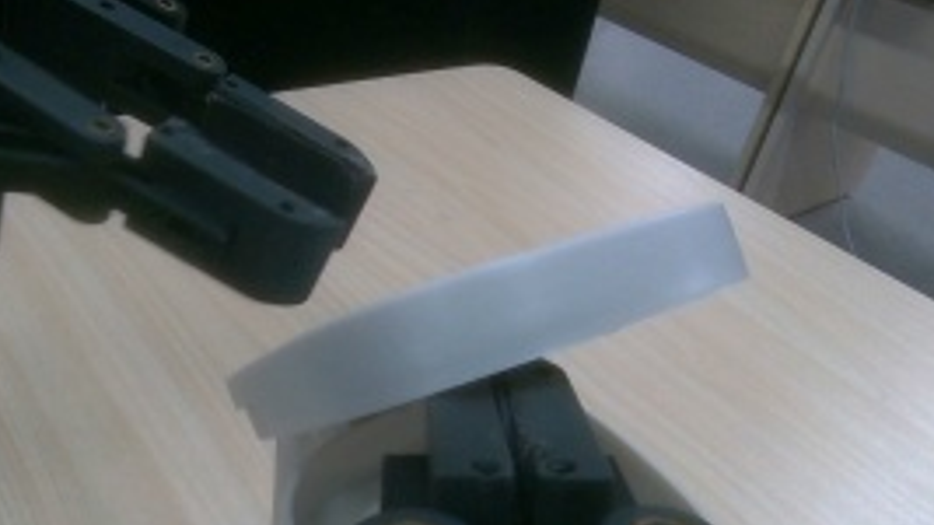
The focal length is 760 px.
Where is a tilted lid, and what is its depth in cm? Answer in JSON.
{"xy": [491, 316], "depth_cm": 9.2}
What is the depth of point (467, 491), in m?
0.08
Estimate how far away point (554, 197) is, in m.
0.46
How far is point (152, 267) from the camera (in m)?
0.35
